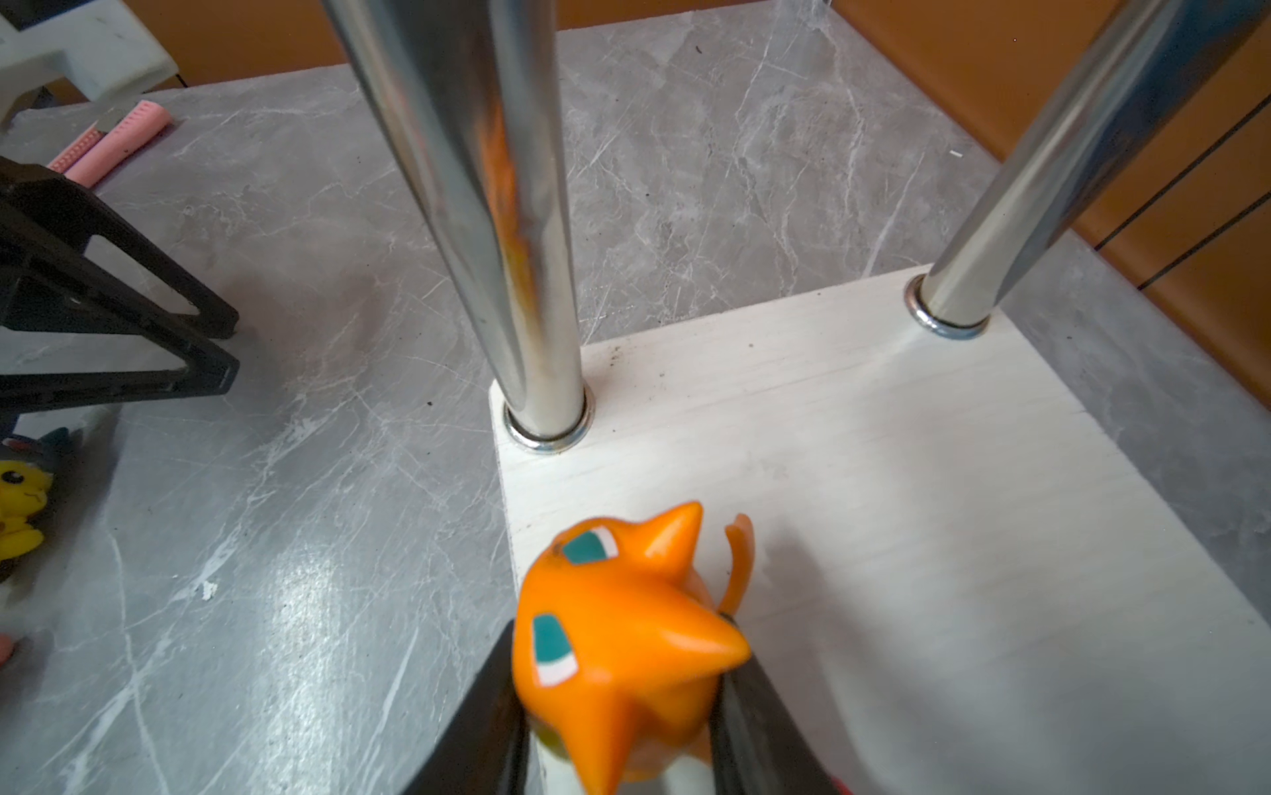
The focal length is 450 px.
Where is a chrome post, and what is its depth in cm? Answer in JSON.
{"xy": [1140, 75], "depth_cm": 10.5}
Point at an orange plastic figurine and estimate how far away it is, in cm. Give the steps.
Location: (624, 641)
Edges: (513, 644), (750, 651)
Span in the image = sqrt((750 - 513)^2 + (651 - 644)^2) = 237 px
Real span: about 3.6 cm
Distance from the camera = focal length * real span / span in the image = 450 * 3.6 / 237 = 6.8 cm
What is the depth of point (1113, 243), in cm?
30.2
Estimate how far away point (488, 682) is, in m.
0.069
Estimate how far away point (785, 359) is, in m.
0.164
